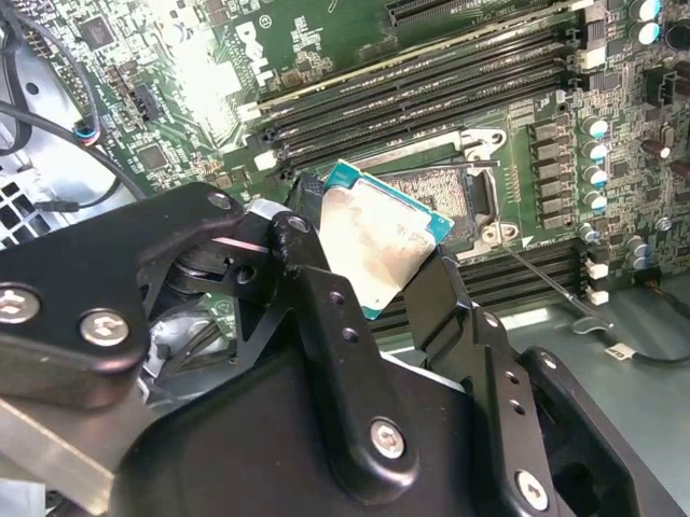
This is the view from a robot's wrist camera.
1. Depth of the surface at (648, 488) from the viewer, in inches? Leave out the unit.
3.3
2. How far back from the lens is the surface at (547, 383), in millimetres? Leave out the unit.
105
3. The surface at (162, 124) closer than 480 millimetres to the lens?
yes
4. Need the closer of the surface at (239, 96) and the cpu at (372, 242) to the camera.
cpu at (372, 242)
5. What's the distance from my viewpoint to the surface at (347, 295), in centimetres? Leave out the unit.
8.8
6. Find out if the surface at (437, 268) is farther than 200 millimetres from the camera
no
